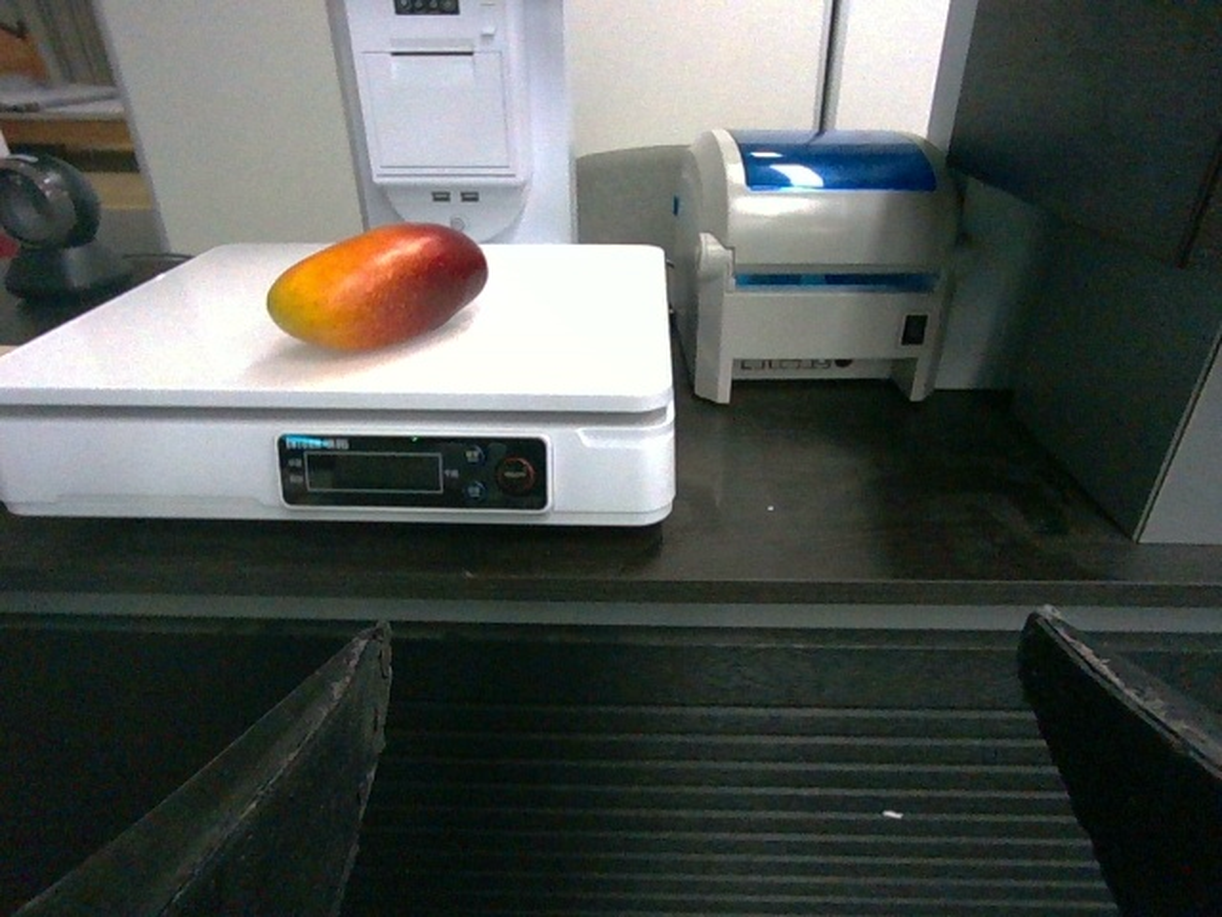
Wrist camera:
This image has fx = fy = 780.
> Sanity check: how long is the mango at [375, 285] really? Round it. Tell me briefly.
I'd put the mango at [375, 285] at 0.11 m.
